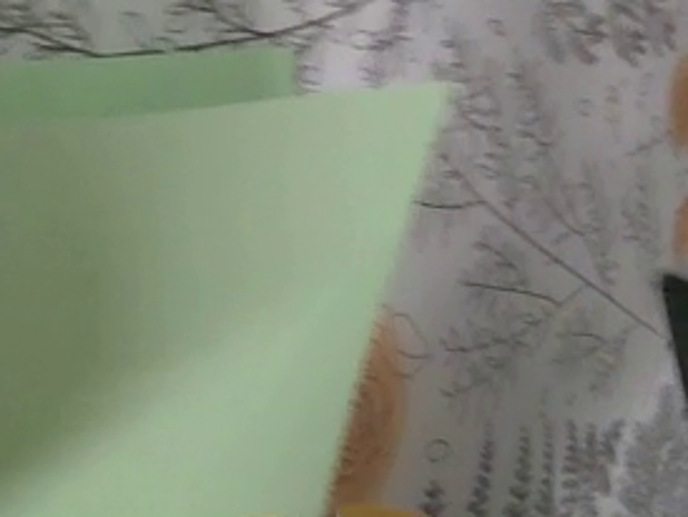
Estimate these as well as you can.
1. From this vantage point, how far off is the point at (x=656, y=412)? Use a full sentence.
The estimated depth of the point at (x=656, y=412) from the camera is 0.304 m.
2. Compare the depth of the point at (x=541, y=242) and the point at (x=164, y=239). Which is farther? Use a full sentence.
Between the point at (x=541, y=242) and the point at (x=164, y=239), the greater distance from the camera belongs to the point at (x=541, y=242).
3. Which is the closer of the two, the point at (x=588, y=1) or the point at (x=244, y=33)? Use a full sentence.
When the point at (x=588, y=1) and the point at (x=244, y=33) are compared by distance to the camera, the closer is the point at (x=244, y=33).
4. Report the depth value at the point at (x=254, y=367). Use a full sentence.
The z-distance from the camera to the point at (x=254, y=367) is 0.136 m.
